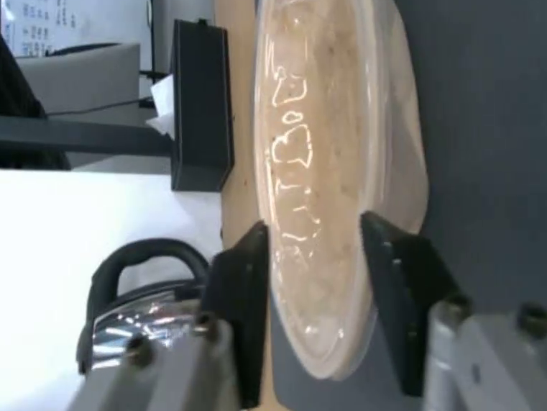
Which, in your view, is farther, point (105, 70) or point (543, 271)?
point (105, 70)

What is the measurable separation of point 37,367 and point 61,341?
42 millimetres

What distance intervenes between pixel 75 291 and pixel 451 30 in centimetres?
60.9

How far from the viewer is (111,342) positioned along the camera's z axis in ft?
1.55

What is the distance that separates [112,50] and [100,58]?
0.195ft

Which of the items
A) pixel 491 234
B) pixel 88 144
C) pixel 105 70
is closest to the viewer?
pixel 491 234

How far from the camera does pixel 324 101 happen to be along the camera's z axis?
8.90 inches

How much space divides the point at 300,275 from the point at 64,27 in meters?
2.58

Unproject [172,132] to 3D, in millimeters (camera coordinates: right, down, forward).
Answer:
(-172, -93, 600)

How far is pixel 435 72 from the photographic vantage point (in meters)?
0.19

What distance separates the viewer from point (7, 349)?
0.54 meters

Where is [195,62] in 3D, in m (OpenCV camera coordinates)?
(-0.130, -0.177, 0.585)

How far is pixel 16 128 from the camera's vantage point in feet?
2.28

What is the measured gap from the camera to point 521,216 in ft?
0.48

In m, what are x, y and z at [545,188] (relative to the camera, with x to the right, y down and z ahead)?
(0.111, -0.005, 0.136)

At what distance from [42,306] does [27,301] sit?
21mm

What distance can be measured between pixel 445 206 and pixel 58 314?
60.1 centimetres

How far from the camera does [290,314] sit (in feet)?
0.69

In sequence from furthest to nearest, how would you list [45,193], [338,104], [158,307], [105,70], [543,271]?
[105,70]
[45,193]
[158,307]
[338,104]
[543,271]

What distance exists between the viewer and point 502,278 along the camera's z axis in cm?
15.4

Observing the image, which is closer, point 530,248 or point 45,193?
point 530,248

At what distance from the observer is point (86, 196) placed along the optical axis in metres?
0.61
